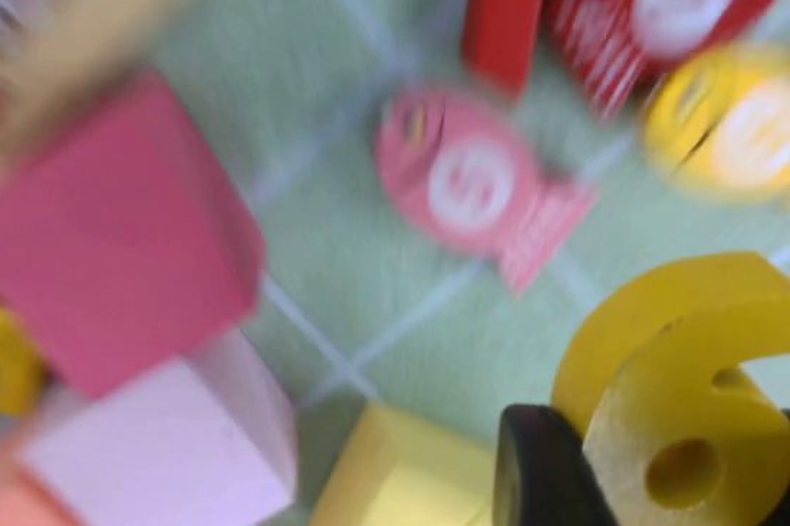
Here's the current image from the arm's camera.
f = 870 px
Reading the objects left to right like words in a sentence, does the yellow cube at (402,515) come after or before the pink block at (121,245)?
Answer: after
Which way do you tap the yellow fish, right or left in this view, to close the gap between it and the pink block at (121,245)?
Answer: left
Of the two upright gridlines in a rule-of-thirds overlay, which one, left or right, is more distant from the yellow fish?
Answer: left
